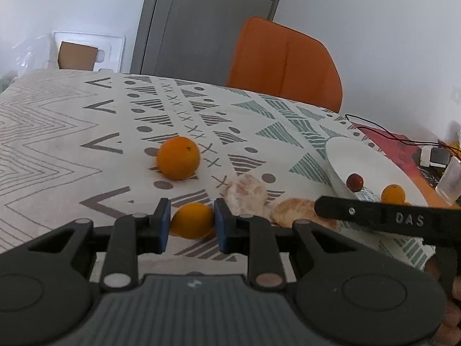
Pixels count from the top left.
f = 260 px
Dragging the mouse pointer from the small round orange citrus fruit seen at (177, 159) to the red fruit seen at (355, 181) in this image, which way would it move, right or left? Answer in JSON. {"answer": "right"}
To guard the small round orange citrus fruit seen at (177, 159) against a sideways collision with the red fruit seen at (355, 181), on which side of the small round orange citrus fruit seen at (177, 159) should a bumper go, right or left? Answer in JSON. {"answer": "right"}
